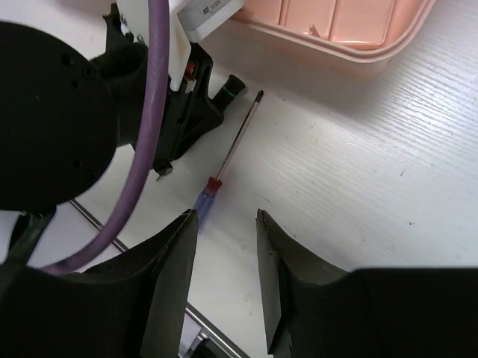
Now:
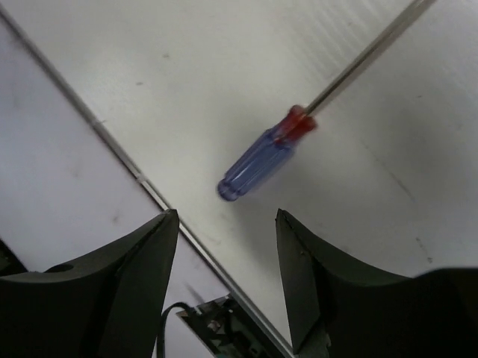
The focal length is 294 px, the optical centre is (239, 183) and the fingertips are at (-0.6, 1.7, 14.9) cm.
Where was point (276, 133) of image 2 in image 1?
[205, 192]
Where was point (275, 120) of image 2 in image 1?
[203, 187]
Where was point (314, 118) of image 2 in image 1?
[220, 180]
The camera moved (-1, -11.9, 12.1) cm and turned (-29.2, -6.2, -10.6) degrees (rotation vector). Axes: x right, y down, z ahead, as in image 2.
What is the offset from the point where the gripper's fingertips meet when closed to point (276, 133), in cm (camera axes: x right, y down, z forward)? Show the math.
Same point in image 1: (205, 192)
Lens distortion: small
Without the rotation = (205, 192) rotated by (29.2, 6.2, 10.6) degrees = (249, 27)
Shift in y = 27 - 133 = -106 px
Pixels from centre = 27 - 183 = -156 px
Depth = (focal length · move down - pixels from centre · move ahead) / shift = (294 · (-11.9) - (-156) · 12.1) / (-106) = (-3498.6 - (-1887.6)) / (-106) = -1611 / (-106) = 15.2 cm
Right of the camera = (x - centre x) · depth / focal length = (276 - 239) · 15.2 / 294 = 1.9 cm
Down from the camera = (y - centre y) · depth / focal length = (133 - 183) · 15.2 / 294 = -2.6 cm
From the fingertips = (right, down, depth) - fingertips = (1.9, -2.6, 15.2) - (-0.6, 1.7, 14.9) = (2.5, -4.3, 0.3) cm
Between the fingers? no
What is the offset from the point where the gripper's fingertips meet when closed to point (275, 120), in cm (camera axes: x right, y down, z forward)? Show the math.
Same point in image 1: (203, 187)
Lens distortion: small
Without the rotation = (203, 187) rotated by (29.2, 6.2, 10.6) degrees = (248, 20)
Shift in y = 20 - 120 = -100 px
Pixels from centre = 20 - 183 = -163 px
Depth = (focal length · move down - pixels from centre · move ahead) / shift = (294 · (-11.9) - (-163) · 12.1) / (-100) = (-3498.6 - (-1972.3)) / (-100) = -1526.3 / (-100) = 15.3 cm
Right of the camera = (x - centre x) · depth / focal length = (275 - 239) · 15.3 / 294 = 1.9 cm
Down from the camera = (y - centre y) · depth / focal length = (120 - 183) · 15.3 / 294 = -3.3 cm
From the fingertips = (right, down, depth) - fingertips = (1.9, -3.3, 15.3) - (-0.6, 1.7, 14.9) = (2.5, -5.0, 0.4) cm
Between the fingers? no
